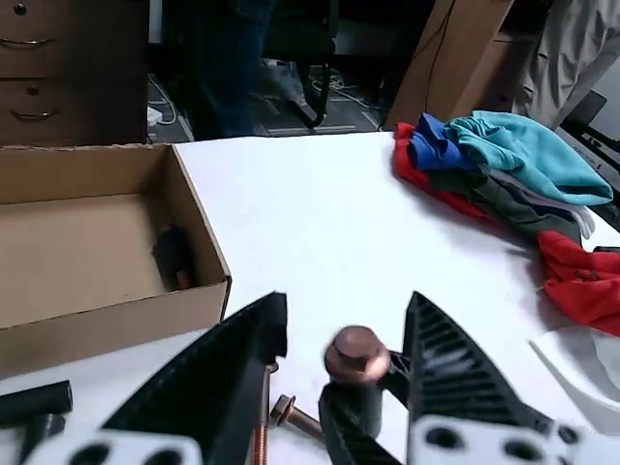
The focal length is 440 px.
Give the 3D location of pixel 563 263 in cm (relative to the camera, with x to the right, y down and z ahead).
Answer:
(24.2, 2.9, 41.9)

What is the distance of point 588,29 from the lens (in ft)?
4.781

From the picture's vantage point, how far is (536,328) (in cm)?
39.8

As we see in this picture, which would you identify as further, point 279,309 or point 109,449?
point 279,309

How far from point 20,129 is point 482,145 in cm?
112.4

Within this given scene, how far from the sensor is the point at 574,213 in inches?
19.12

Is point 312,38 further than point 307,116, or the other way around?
point 307,116

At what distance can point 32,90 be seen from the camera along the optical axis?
104.5 centimetres

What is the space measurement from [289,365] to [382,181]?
10.54 inches

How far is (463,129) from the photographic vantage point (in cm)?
50.1

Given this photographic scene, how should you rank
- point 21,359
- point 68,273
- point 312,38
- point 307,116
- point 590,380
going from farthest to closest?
point 307,116 > point 312,38 > point 590,380 > point 68,273 > point 21,359

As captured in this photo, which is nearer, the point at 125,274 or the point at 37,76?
the point at 125,274

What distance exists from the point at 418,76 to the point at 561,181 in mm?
1697

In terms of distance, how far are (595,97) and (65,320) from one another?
264.6cm

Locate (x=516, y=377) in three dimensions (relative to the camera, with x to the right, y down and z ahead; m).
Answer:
(0.166, 0.116, 0.353)

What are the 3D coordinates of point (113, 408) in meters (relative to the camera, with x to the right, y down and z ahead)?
(-0.116, 0.104, 0.260)

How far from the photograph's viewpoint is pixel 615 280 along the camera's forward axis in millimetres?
362

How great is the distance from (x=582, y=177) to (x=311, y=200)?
29.9 cm

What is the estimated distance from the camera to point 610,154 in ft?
7.283

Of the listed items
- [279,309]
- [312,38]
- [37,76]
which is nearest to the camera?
[279,309]

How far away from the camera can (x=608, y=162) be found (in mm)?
2224

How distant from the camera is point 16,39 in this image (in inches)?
37.35

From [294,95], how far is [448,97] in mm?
703
